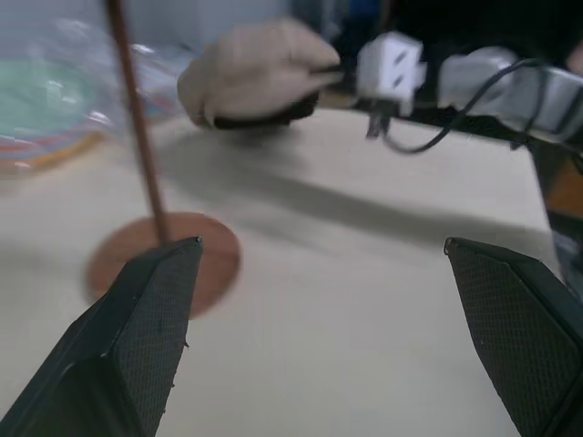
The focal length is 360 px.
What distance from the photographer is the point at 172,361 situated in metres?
0.078

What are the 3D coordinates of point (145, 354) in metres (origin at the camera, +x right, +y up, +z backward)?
(-0.027, -0.025, -0.066)

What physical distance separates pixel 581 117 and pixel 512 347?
350 millimetres

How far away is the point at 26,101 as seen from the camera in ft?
1.775

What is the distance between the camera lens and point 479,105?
1.142 ft

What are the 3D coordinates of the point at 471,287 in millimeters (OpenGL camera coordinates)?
(45, -17, -89)

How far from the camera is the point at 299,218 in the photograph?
442 mm

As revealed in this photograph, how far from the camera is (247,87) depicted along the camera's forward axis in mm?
411

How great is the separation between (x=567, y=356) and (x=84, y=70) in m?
0.718

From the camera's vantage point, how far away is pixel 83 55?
1.984 ft

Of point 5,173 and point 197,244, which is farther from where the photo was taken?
point 5,173

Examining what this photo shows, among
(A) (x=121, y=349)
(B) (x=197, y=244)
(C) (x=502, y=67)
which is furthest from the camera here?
(C) (x=502, y=67)

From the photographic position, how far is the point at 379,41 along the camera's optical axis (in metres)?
0.334

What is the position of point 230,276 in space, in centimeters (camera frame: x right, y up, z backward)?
(-6.0, -5.6, -35.5)

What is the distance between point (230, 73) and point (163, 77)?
29.4cm

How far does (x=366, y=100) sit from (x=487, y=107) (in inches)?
4.65

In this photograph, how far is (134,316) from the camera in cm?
6.3

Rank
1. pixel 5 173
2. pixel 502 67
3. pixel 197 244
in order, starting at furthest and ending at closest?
1. pixel 5 173
2. pixel 502 67
3. pixel 197 244

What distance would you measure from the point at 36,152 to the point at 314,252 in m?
0.415

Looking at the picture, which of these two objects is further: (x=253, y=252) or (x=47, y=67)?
(x=47, y=67)

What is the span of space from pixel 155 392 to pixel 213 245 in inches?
12.66

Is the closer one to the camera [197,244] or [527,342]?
[527,342]

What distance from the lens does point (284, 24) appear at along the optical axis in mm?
396
